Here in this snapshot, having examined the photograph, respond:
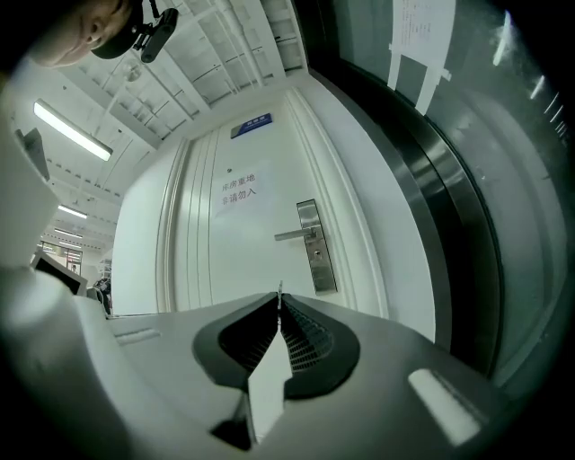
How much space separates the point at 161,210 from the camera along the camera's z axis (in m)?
0.703

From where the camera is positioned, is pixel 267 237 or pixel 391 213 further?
pixel 267 237

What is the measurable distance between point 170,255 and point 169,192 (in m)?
0.432

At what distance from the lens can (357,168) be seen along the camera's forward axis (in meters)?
0.450

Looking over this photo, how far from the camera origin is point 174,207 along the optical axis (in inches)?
28.38

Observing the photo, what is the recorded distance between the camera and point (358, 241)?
38.2 cm

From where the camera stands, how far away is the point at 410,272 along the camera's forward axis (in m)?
0.321

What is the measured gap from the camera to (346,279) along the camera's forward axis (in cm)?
38.3

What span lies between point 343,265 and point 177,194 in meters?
1.027

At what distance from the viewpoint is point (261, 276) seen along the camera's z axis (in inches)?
19.10

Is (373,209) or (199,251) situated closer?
(373,209)

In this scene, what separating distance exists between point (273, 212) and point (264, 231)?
8.3cm

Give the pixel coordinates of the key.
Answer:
(279, 290)

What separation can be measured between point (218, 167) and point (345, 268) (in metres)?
0.815

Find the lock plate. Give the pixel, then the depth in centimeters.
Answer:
(316, 248), 44.5 centimeters

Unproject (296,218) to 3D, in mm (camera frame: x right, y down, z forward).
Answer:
(36, -32, 505)

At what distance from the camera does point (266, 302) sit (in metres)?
0.089

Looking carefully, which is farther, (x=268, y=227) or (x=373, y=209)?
(x=268, y=227)

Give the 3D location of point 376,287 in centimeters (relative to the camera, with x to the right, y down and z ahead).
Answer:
(26.0, 17.4, 32.9)
